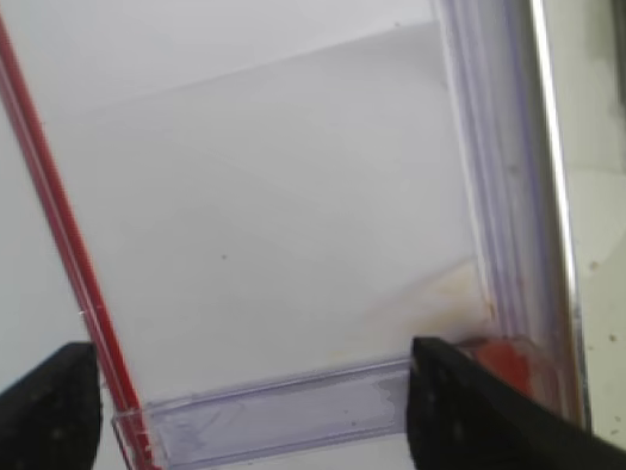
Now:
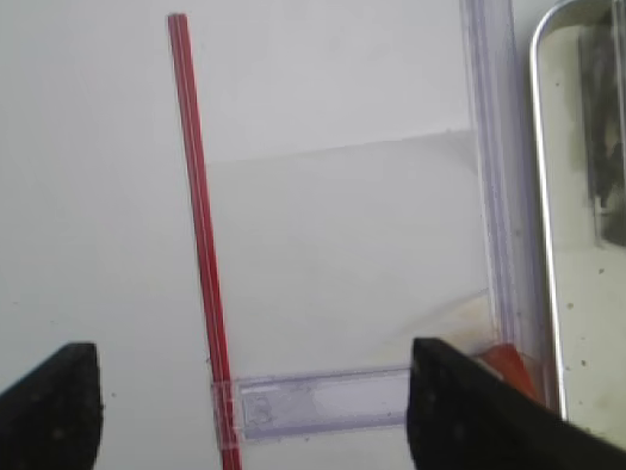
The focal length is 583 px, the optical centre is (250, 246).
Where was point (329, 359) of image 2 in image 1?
[265, 368]
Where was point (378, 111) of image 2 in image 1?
[287, 6]
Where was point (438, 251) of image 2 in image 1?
[398, 208]
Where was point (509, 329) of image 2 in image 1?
[508, 304]
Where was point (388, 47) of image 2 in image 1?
out of view
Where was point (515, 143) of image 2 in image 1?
[505, 31]
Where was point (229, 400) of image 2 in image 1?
[141, 432]
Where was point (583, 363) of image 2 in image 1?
[612, 338]
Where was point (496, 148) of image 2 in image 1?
[475, 43]
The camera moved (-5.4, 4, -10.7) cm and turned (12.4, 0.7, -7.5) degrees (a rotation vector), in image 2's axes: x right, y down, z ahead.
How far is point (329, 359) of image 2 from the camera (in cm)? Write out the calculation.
In image 1: (265, 368)
Lens distortion: small
Corrected for the turn = (265, 368) rotated by (-12.4, -0.7, 7.5) degrees = (233, 508)
Disparity in y = 508 - 359 = 149 px
Pixels from centre = 508 - 246 = 262 px
Depth = (focal length · move down - pixels from centre · move ahead) / disparity = (583 · 4 - 262 · (-10.7)) / 149 = (2332 - (-2803.4)) / 149 = 5135.4 / 149 = 34.5 cm
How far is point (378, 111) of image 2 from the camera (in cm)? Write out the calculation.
In image 1: (287, 6)
Lens distortion: small
Corrected for the turn = (287, 6) rotated by (-12.4, -0.7, 7.5) degrees = (299, 149)
Disparity in x = 299 - 378 = -79 px
Pixels from centre = 299 - 250 = 49 px
Depth = (focal length · move right - pixels from centre · move ahead) / disparity = (583 · (-5.4) - 49 · (-10.7)) / (-79) = (-3148.2 - (-524.3)) / (-79) = -2623.9 / (-79) = 33.2 cm
